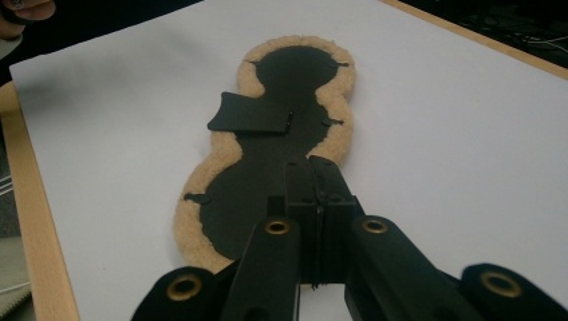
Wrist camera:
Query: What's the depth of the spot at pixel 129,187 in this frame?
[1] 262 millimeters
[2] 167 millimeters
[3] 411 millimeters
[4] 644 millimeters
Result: [1] 262 millimeters
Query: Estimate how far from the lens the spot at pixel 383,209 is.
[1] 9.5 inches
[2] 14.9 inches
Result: [1] 9.5 inches
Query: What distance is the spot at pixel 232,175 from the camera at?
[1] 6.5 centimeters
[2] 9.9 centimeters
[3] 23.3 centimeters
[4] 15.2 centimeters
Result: [3] 23.3 centimeters
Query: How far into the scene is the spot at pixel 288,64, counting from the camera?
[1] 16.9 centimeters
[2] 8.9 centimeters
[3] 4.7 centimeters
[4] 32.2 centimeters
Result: [4] 32.2 centimeters
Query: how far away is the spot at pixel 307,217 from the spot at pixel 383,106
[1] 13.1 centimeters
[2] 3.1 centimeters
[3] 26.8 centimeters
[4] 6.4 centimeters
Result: [3] 26.8 centimeters
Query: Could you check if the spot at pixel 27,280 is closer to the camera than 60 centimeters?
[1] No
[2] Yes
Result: [2] Yes
